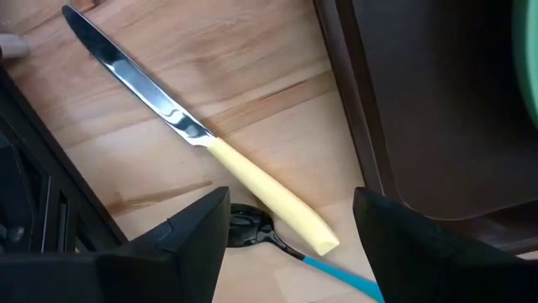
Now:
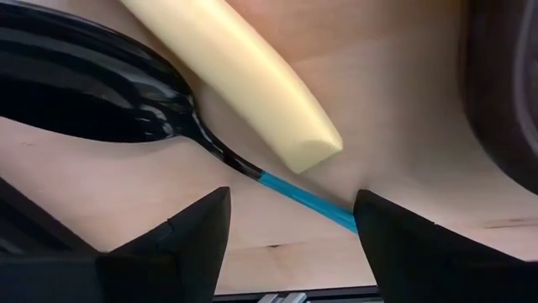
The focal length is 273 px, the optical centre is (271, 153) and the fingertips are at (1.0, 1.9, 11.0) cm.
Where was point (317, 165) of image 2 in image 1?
[329, 251]
